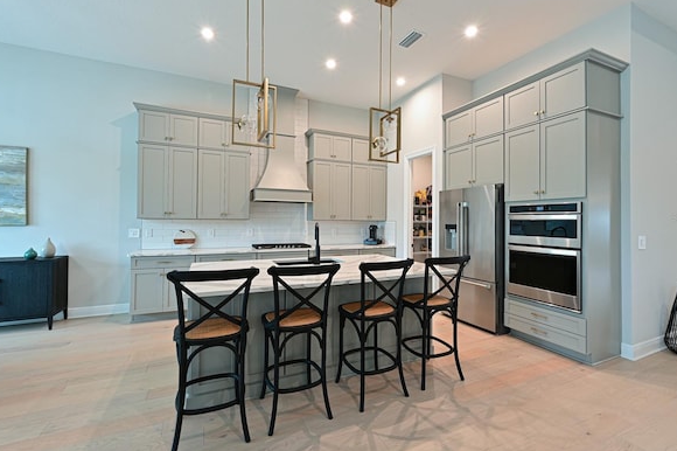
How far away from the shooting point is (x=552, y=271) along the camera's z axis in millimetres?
3217

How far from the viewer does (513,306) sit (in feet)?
11.9

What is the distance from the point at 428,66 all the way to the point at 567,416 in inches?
163

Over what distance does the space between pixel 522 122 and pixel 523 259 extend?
1.51 metres

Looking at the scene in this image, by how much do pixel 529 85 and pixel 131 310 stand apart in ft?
17.7

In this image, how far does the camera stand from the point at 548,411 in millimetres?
2263

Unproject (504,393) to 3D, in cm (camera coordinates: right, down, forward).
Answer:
(128, 128, 250)

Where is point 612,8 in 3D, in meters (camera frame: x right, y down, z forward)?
(2.72, -2.16, 3.13)

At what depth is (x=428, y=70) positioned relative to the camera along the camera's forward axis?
4.54 metres

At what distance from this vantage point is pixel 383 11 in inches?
128

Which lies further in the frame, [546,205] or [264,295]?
[546,205]

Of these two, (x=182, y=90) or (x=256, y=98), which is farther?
(x=182, y=90)

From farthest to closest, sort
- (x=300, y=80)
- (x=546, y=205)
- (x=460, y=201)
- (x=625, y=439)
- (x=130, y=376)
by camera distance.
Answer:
(x=300, y=80), (x=460, y=201), (x=546, y=205), (x=130, y=376), (x=625, y=439)

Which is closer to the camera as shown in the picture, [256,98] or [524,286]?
[256,98]

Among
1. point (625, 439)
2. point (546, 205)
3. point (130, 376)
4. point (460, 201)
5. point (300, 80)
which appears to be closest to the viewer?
point (625, 439)

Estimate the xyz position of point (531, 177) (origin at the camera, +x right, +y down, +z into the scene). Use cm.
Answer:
(205, -52, 339)

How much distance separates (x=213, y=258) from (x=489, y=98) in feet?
13.6

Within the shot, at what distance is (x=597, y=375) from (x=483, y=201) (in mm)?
1949

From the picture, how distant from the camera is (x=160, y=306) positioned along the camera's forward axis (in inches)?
167

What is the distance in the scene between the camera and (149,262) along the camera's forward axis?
4.20m

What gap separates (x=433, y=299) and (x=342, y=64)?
3391 millimetres

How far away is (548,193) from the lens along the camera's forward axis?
3.24m

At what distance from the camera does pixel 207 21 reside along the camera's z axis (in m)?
3.44
